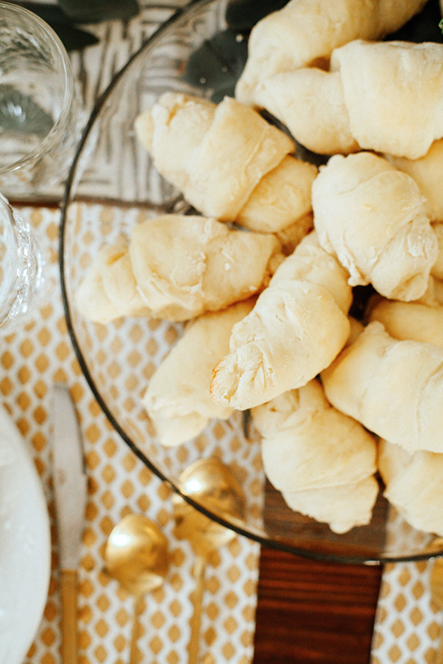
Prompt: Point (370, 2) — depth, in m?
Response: 0.348 metres.

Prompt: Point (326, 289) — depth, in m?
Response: 0.329 metres.

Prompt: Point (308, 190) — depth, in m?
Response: 0.350 metres.

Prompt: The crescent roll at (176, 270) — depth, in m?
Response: 0.336 metres.

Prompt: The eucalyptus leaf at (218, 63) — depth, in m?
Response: 0.413 metres.

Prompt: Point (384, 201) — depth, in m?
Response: 0.316 metres.

